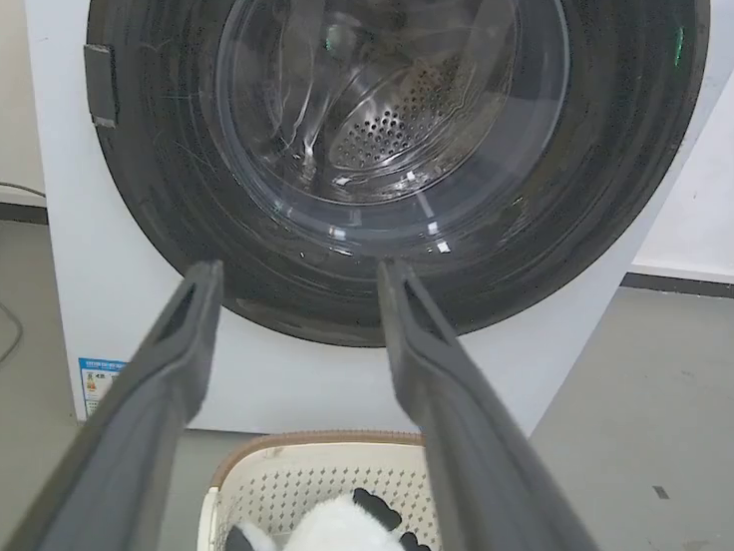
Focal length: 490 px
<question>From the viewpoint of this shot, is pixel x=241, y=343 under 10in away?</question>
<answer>No.</answer>
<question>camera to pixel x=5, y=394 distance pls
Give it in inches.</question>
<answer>Around 25.2in.</answer>
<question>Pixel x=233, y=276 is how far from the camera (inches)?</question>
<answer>Around 18.3in.</answer>
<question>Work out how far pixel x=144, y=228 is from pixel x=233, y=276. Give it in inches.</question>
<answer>Around 3.7in.</answer>
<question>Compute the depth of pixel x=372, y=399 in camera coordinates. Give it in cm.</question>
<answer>Around 63.4cm.</answer>
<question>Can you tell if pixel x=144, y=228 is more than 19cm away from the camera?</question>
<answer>Yes.</answer>
